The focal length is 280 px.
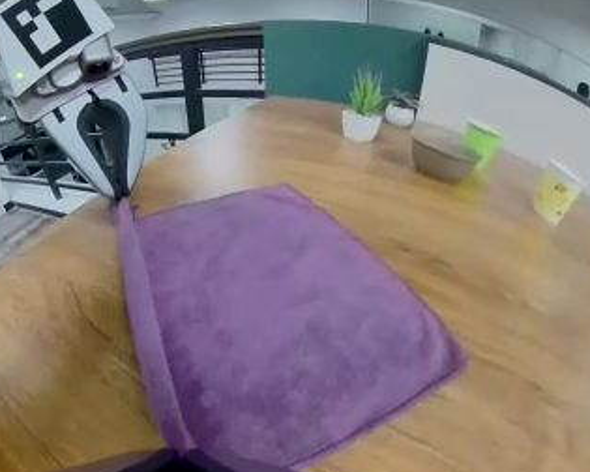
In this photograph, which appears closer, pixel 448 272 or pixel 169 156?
pixel 448 272

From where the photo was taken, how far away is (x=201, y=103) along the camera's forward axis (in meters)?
1.077

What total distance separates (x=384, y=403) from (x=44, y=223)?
7.726 ft

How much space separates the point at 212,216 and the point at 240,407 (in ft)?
0.681

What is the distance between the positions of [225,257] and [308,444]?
16.5 cm

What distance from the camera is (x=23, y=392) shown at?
0.358ft

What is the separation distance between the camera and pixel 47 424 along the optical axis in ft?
0.326

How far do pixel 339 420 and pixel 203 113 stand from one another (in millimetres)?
1185

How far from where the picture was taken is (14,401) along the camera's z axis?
0.101 metres

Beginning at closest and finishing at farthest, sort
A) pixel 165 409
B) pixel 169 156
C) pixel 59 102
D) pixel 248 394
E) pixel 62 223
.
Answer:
pixel 165 409 → pixel 248 394 → pixel 59 102 → pixel 62 223 → pixel 169 156

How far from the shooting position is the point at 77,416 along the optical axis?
11.0 centimetres

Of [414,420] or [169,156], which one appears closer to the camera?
[414,420]

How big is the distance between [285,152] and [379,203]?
18.2 cm

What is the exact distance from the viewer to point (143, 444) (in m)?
0.110

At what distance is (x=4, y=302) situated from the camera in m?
0.166

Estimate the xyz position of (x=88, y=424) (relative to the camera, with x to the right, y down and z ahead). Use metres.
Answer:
(-0.115, 0.109, 0.109)

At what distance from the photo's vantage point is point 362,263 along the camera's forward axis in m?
0.265

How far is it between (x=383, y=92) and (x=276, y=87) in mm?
311

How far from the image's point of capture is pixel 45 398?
0.112 metres

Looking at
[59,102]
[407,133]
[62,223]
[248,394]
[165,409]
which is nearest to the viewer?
[165,409]

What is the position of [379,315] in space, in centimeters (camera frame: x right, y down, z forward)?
(6.5, 5.7, 21.7)

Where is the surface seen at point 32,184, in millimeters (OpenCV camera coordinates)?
(-2359, -666, 1957)

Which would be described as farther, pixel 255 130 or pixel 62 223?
pixel 255 130
